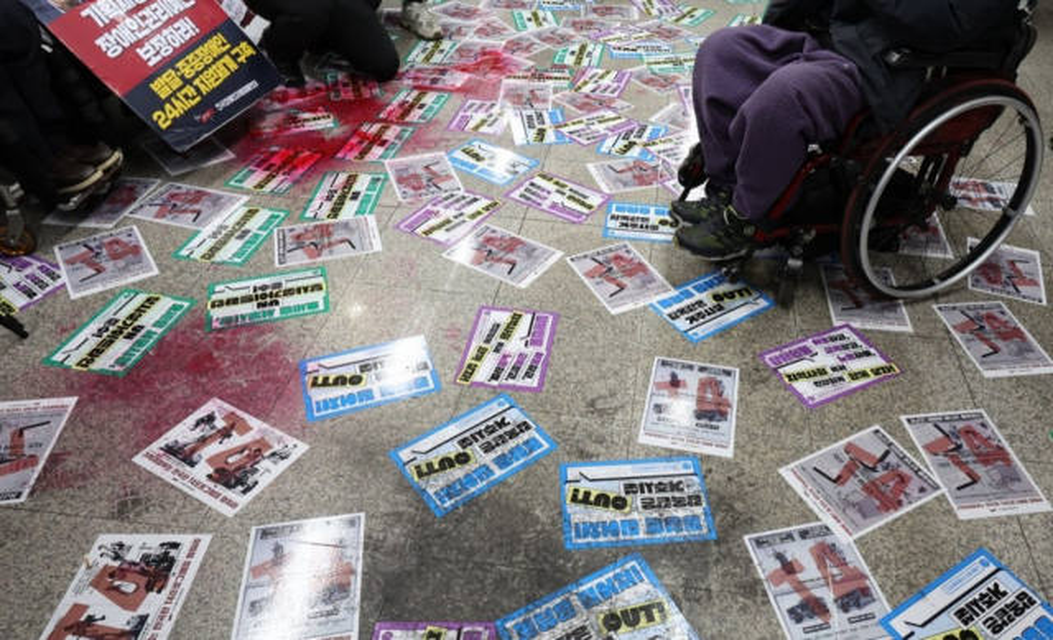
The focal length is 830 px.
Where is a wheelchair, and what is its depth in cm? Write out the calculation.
Pixel: (912, 180)
Edges: (731, 278), (1034, 104)
Size in the image = √((1034 − 731)² + (278 − 104)²) = 349 px
Physical size ≈ 84.6 cm
Distance = focal length × physical size / size in the image = 830 × 84.6 / 349 = 201.2 cm
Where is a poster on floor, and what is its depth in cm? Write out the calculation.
Pixel: (221, 456)
Edges: (132, 459), (306, 449)
Size in the image = √((306 − 132)² + (459 − 449)²) = 174 px
Physical size ≈ 37.0 cm
Distance = focal length × physical size / size in the image = 830 × 37.0 / 174 = 176.5 cm
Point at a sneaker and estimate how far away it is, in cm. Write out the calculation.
Pixel: (718, 236)
Edges: (675, 242), (756, 229)
Size in the image = √((756 − 675)² + (242 − 229)²) = 82 px
Physical size ≈ 20.2 cm
Distance = focal length × physical size / size in the image = 830 × 20.2 / 82 = 204.5 cm
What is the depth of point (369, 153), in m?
2.694
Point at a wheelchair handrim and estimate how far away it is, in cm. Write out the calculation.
Pixel: (986, 241)
Edges: (881, 292), (1034, 111)
Size in the image = √((1034 − 881)² + (292 − 111)²) = 237 px
Physical size ≈ 57.1 cm
Distance = focal length × physical size / size in the image = 830 × 57.1 / 237 = 200.0 cm
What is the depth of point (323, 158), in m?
2.676
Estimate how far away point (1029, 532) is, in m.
1.602
